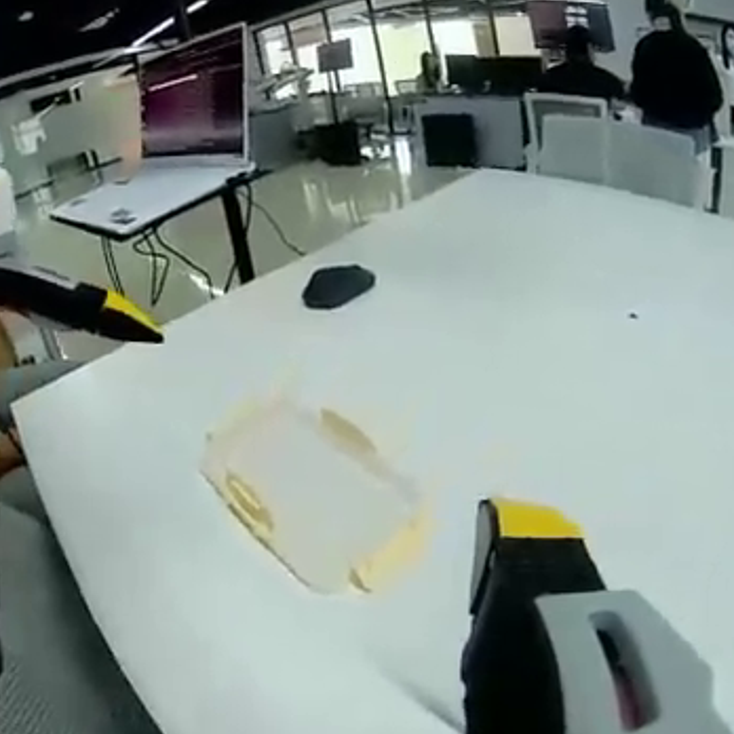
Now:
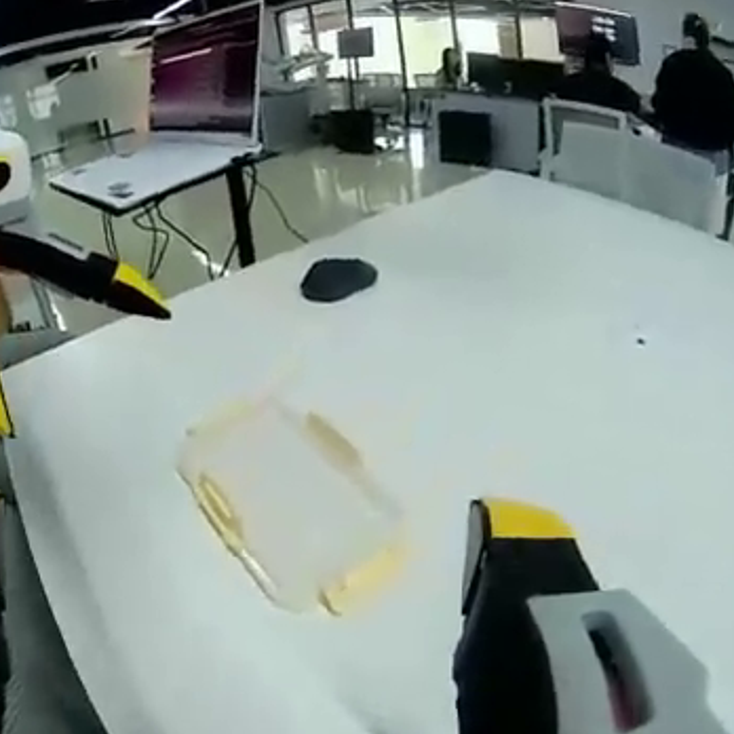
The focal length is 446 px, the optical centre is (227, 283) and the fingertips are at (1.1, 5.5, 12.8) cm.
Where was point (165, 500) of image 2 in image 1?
[193, 501]
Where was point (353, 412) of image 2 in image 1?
[362, 406]
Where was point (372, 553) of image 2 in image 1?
[396, 532]
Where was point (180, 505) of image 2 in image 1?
[207, 503]
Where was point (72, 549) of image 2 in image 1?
[108, 554]
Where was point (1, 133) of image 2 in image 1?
out of view
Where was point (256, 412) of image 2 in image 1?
[270, 414]
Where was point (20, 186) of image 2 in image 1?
[5, 218]
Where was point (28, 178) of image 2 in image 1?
[13, 210]
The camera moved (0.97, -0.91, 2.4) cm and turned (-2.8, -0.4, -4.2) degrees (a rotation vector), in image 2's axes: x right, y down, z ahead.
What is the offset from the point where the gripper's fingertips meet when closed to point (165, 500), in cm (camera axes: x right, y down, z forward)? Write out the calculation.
Match in image 1: (193, 501)
Lens distortion: noticeable, but triangulation still works here
Without the rotation = (193, 501) rotated by (2.8, 0.4, 4.2) degrees = (182, 472)
Parallax in y = 472 - 500 = -28 px
Pixels from centre = 472 - 283 = 189 px
Depth = (focal length · move down - pixels from centre · move ahead) / parallax = (446 · (-0.91) - 189 · 2.4) / (-28) = (-405.86 - 453.6) / (-28) = -859.46 / (-28) = 30.7 cm
Right of the camera ≈ -4.7 cm
Down from the camera ≈ 16.5 cm
From the fingertips = (right, down, depth) - fingertips = (-4.7, 16.5, 30.7) - (1.1, 5.5, 12.8) = (-5.8, 11.0, 17.9) cm
Between the fingers? no
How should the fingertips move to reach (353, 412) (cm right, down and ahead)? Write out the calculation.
Match in image 1: (362, 406)
Lens distortion: small
Without the rotation = (362, 406) rotated by (2.8, 0.4, 4.2) degrees = (355, 393)
Parallax in y = 393 - 412 = -19 px
Pixels from centre = 393 - 283 = 110 px
Depth = (focal length · move down - pixels from centre · move ahead) / parallax = (446 · (-0.91) - 110 · 2.4) / (-19) = (-405.86 - 264) / (-19) = -669.86 / (-19) = 35.3 cm
Right of the camera ≈ 10.5 cm
Down from the camera ≈ 10.8 cm
From the fingertips = (right, down, depth) - fingertips = (10.5, 10.8, 35.3) - (1.1, 5.5, 12.8) = (9.4, 5.3, 22.5) cm
Between the fingers? no
